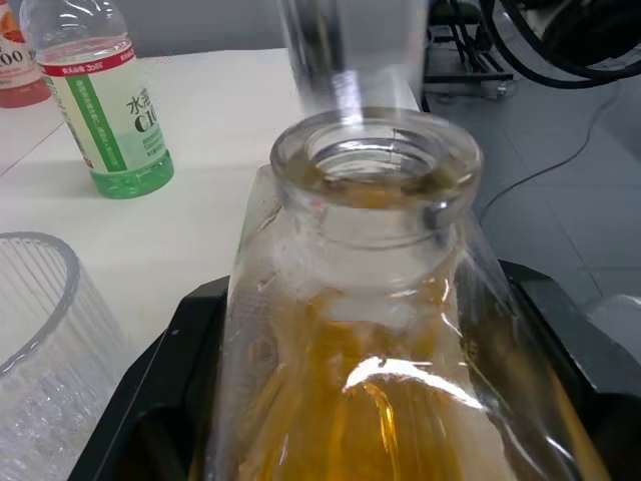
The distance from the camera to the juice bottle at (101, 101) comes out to 10.5in.
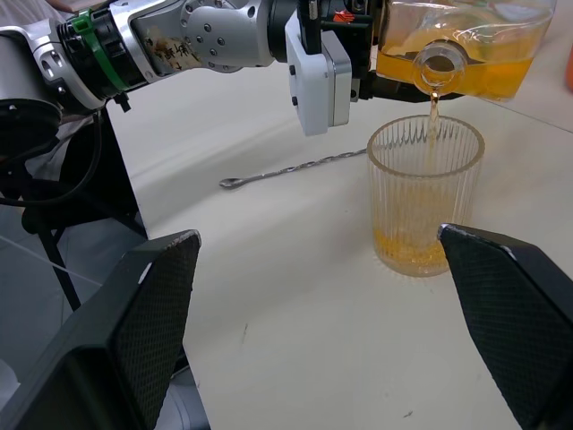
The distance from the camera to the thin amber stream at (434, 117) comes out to 9.1in.
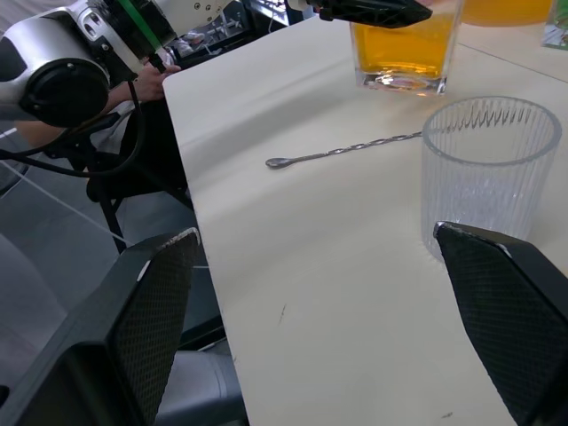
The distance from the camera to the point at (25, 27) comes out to 10.3in.
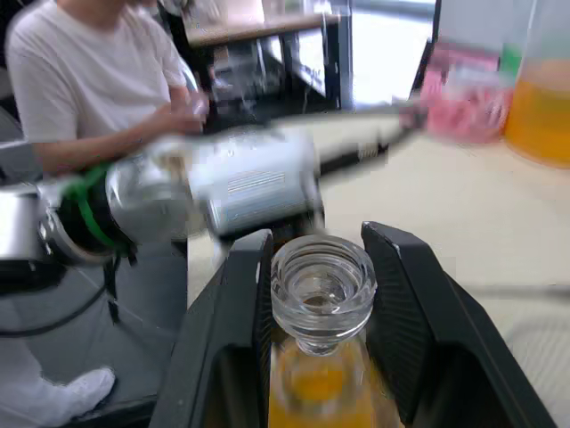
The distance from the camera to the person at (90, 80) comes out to 32.5in.
